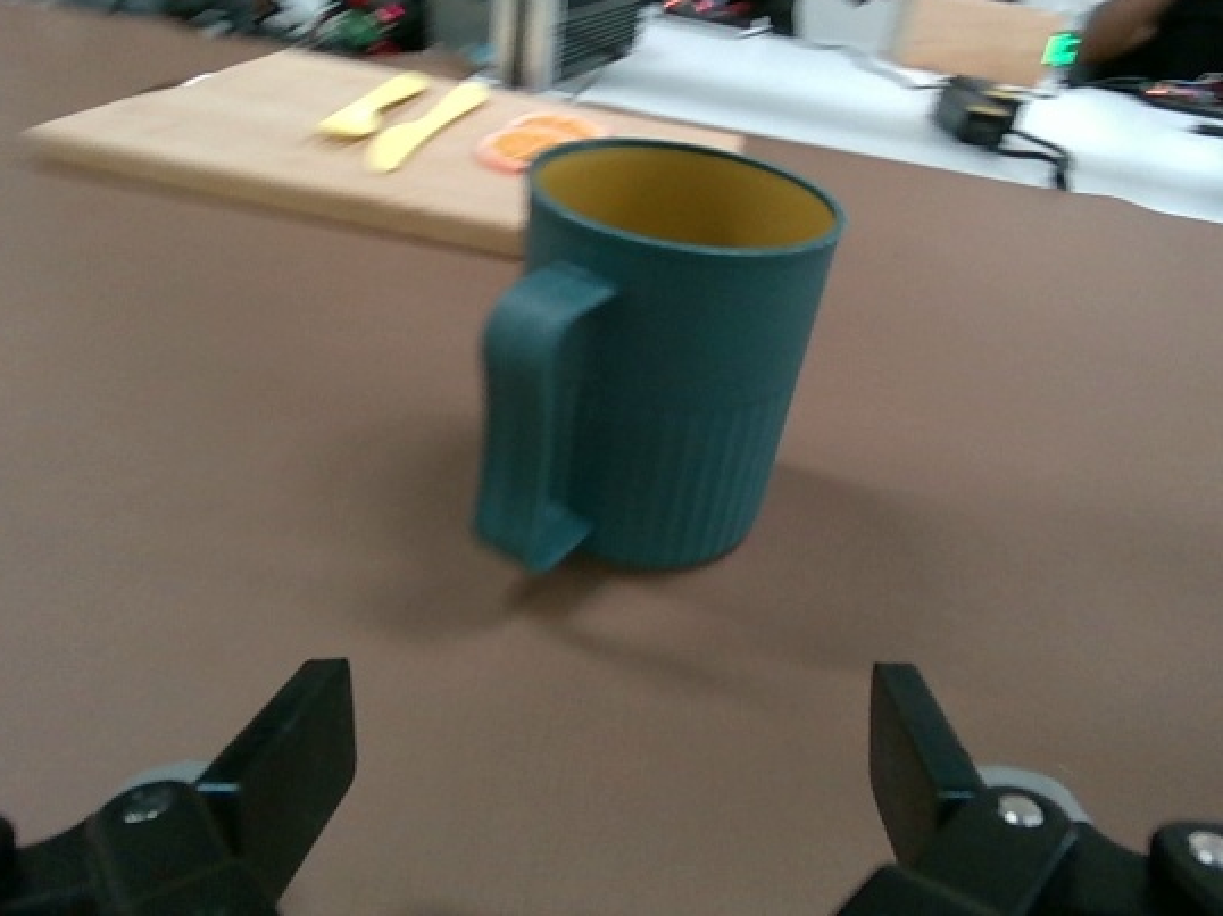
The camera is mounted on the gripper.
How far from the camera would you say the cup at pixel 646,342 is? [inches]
That's 8.0 in.
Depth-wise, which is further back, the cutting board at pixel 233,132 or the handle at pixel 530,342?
The cutting board lies farther out.
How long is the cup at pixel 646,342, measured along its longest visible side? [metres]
0.119 m, roughly.
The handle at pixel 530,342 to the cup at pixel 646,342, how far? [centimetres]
Roughly 2.9 cm in a straight line.
